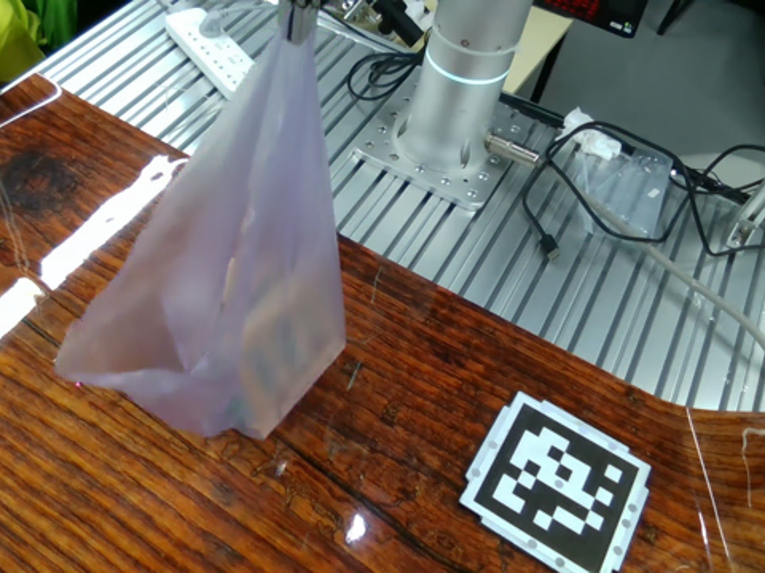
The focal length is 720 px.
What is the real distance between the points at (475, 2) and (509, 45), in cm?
8.3
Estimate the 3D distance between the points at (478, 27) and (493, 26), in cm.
1.8
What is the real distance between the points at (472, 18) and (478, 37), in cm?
2.7
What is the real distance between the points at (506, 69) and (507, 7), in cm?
10.9
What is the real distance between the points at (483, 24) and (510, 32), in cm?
4.3
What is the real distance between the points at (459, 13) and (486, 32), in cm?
4.4
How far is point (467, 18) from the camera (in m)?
0.948
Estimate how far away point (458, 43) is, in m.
0.977
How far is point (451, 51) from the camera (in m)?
0.991
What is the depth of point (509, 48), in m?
0.985
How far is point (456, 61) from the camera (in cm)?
99.6
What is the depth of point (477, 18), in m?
0.942
